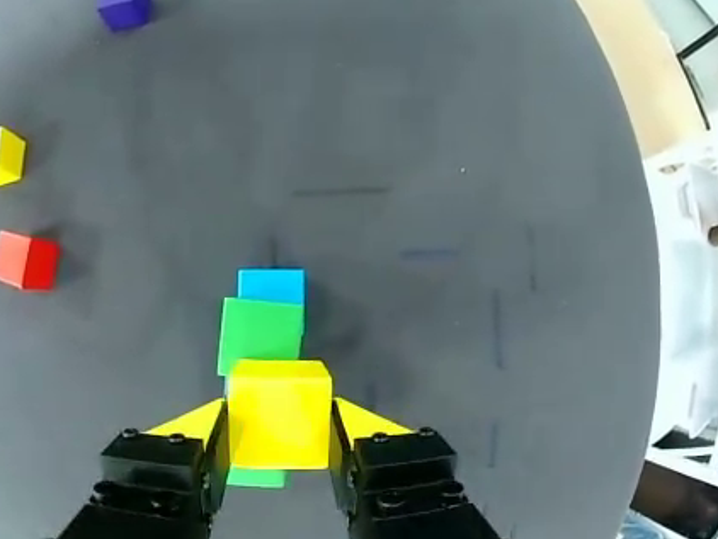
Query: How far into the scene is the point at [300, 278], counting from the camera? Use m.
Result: Approx. 0.157 metres
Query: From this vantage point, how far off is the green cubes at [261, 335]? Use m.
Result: Approx. 0.125 metres
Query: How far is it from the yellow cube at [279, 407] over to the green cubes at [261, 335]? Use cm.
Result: Approx. 4.0 centimetres
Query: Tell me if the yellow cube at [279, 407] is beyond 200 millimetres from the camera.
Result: No
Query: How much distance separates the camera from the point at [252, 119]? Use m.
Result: Approx. 0.189 metres
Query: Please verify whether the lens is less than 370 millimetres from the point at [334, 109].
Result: Yes
